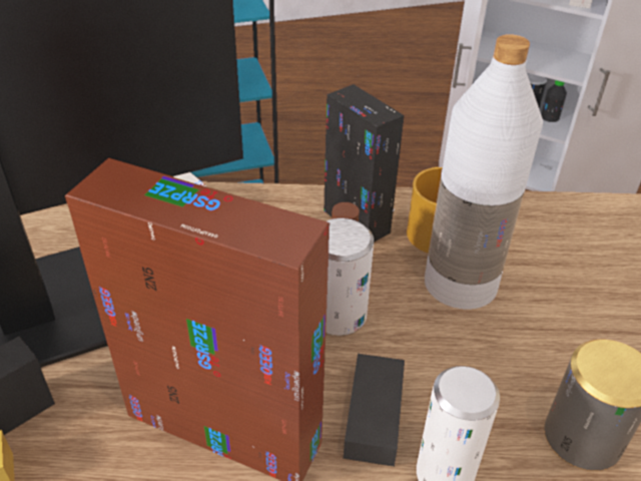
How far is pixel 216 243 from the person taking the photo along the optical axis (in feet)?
1.531

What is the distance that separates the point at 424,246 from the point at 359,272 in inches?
7.46

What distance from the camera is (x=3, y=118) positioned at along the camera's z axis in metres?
0.630

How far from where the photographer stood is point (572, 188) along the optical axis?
2.111 meters

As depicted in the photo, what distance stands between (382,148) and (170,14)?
0.923 feet

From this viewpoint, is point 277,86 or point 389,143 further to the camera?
point 277,86

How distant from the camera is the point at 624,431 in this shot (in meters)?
0.609

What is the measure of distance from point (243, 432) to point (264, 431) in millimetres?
26

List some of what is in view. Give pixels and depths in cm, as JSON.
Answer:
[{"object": "box", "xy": [362, 156], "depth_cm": 81.4}, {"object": "can", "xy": [348, 276], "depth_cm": 70.8}, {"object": "bottle", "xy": [484, 179], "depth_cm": 68.6}]

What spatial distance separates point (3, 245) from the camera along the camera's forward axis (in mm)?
681

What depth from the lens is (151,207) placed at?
0.493 meters

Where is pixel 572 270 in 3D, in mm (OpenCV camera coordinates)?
(312, 37, 861)

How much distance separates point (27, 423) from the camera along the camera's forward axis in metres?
0.680

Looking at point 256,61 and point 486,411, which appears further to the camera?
point 256,61

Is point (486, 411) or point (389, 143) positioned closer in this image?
point (486, 411)

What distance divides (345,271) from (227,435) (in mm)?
198

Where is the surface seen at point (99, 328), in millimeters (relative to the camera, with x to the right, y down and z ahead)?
(-245, 97, 762)

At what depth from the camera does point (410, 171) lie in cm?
247.6
